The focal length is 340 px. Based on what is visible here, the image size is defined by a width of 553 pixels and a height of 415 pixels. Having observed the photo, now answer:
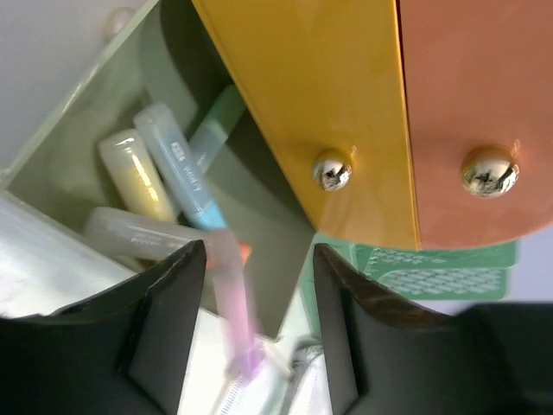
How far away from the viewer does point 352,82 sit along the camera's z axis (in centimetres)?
14.3

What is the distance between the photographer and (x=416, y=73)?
5.14 inches

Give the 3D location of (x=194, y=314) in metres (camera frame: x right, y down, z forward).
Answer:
(-0.030, 0.041, 0.134)

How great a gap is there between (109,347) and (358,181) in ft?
0.54

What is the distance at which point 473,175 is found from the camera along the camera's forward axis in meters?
0.15

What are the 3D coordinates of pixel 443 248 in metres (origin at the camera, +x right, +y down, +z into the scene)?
(0.123, 0.027, 0.238)

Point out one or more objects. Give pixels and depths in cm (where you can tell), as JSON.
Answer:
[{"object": "pen", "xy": [231, 294]}, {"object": "yellow marker", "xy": [138, 176], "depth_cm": 18.9}]

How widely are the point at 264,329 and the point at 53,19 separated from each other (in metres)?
0.23

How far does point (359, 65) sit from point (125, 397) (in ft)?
0.44

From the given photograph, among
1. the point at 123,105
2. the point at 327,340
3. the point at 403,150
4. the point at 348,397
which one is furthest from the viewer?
the point at 123,105

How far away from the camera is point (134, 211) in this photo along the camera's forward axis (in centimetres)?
19.5

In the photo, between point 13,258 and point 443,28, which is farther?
point 13,258

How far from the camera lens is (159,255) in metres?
0.20

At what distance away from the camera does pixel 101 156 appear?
0.18 m

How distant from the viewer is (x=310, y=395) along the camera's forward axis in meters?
0.56

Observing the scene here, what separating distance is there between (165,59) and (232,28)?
7.9 centimetres

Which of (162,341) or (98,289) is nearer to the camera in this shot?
(162,341)

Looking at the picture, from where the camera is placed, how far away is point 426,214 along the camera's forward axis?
20.7 centimetres
